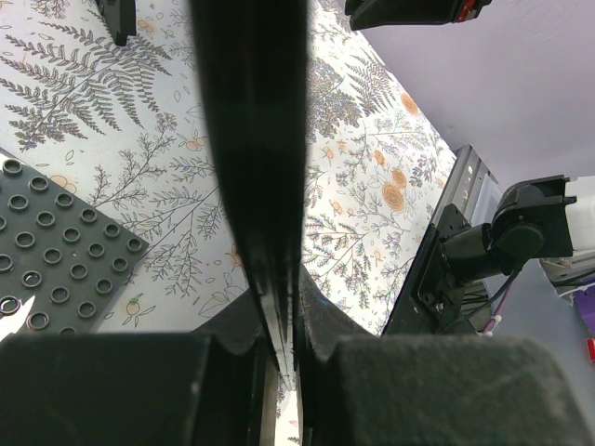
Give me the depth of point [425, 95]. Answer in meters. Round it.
0.64 m
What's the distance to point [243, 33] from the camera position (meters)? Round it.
0.03 m
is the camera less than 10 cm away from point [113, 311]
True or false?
false
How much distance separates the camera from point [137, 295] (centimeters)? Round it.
23 cm
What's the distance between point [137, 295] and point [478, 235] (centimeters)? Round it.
37 cm
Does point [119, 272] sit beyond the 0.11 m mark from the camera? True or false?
true
